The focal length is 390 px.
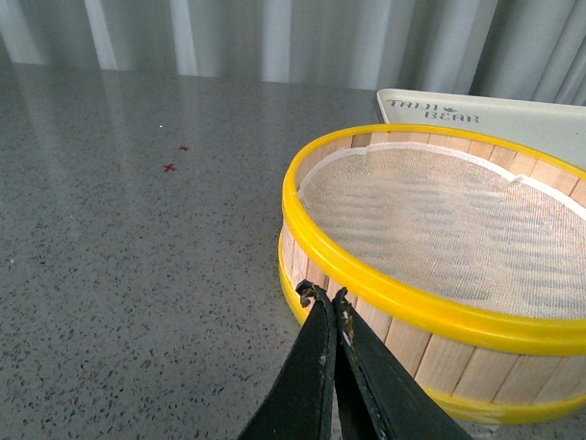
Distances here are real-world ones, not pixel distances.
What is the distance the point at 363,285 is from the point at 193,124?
1.249 ft

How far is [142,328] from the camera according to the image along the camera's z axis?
0.702ft

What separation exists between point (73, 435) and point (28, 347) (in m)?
0.063

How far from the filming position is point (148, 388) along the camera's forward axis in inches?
7.26

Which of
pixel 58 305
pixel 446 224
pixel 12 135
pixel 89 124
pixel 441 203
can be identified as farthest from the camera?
pixel 89 124

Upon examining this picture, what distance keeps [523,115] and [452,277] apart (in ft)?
1.690

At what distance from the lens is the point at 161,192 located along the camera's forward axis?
339mm

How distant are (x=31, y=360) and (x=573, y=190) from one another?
357 millimetres

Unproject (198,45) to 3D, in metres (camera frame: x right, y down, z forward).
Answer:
(-0.150, -0.277, 0.614)

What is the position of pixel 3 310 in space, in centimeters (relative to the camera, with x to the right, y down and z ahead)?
(-16.8, 5.3, 21.9)

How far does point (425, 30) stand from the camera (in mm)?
621

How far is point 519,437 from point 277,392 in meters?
0.171

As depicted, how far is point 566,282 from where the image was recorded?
0.740ft

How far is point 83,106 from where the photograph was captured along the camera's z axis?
518 mm

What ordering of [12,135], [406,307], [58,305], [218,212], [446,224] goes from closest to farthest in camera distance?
[406,307], [58,305], [446,224], [218,212], [12,135]

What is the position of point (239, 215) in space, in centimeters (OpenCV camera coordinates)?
(-4.4, -0.4, 31.5)

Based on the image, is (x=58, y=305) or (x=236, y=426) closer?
(x=236, y=426)

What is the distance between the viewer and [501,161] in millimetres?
311

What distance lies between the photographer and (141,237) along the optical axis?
0.284 m

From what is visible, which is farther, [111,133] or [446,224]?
[111,133]

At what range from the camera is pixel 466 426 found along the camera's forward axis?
0.179 meters

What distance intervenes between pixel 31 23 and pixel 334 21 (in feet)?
1.620

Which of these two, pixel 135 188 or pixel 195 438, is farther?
pixel 135 188
